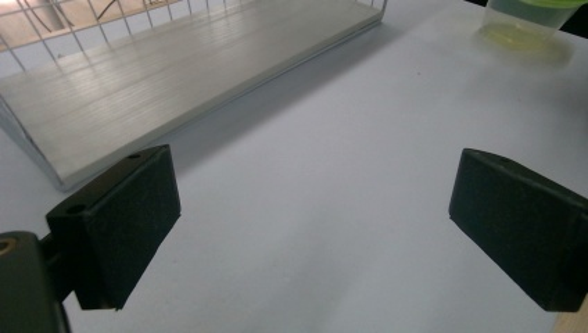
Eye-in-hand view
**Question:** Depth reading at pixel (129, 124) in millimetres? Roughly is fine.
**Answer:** 229 mm

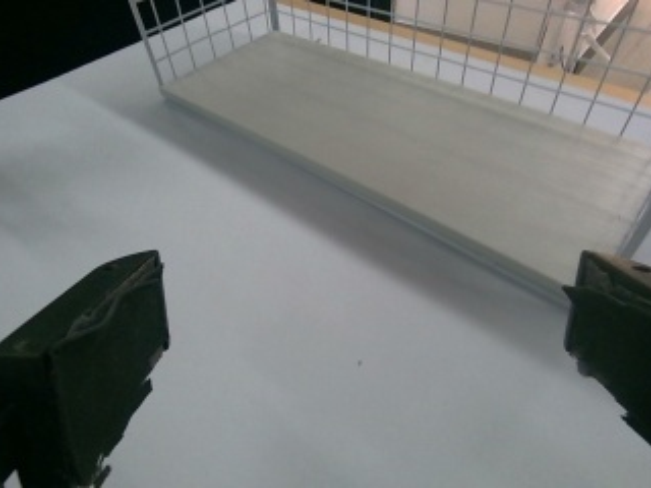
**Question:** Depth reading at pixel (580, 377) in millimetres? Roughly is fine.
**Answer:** 213 mm

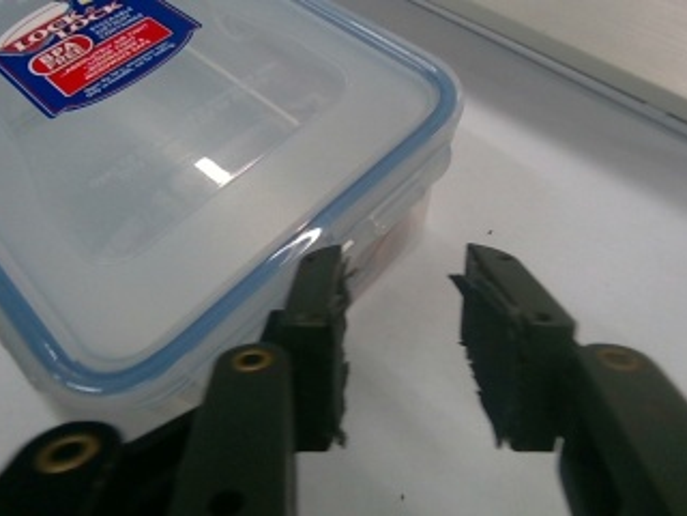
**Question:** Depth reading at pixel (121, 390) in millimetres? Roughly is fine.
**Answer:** 87 mm

